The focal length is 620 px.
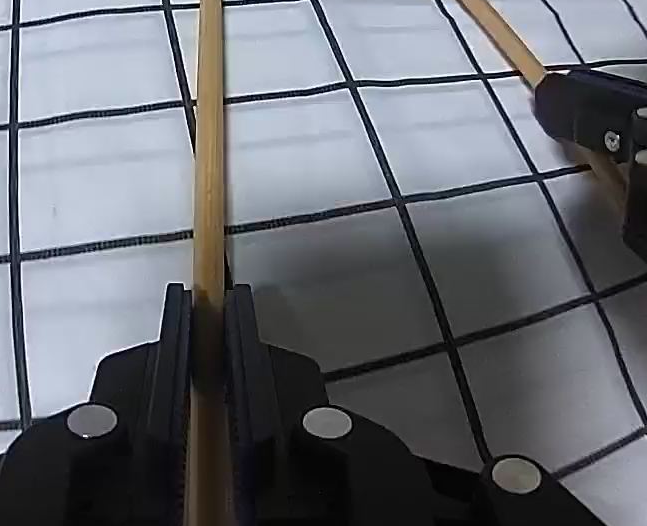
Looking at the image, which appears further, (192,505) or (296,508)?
(192,505)

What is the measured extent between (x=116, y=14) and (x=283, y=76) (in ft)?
0.179

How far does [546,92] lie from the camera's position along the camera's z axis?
0.171 metres

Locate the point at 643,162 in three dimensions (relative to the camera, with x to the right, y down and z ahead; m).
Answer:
(0.065, -0.017, 0.111)

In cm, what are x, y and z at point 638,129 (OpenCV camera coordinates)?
(7.4, -2.7, 12.7)

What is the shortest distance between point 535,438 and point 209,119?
0.373 ft

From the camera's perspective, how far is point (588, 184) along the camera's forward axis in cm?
17.5

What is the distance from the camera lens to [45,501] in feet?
0.200

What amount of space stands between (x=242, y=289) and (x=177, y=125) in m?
0.058

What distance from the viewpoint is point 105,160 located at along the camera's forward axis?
0.144 meters

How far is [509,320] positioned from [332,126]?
0.069m

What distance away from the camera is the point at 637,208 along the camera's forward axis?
4.26 inches

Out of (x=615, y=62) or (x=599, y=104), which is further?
(x=615, y=62)

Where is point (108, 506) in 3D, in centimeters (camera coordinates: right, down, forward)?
(-2.5, 3.2, 7.0)

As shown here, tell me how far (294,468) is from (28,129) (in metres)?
0.114

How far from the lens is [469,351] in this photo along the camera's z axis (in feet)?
0.469

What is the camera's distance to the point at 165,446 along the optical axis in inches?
3.02

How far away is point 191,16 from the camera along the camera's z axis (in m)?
0.170

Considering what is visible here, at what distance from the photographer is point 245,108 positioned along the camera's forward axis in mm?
159

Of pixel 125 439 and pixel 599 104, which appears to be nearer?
pixel 125 439

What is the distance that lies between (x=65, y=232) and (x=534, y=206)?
0.124 m

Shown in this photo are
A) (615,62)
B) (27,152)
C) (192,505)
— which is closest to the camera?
(192,505)

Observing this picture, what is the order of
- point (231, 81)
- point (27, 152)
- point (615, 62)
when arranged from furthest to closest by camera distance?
point (615, 62)
point (231, 81)
point (27, 152)
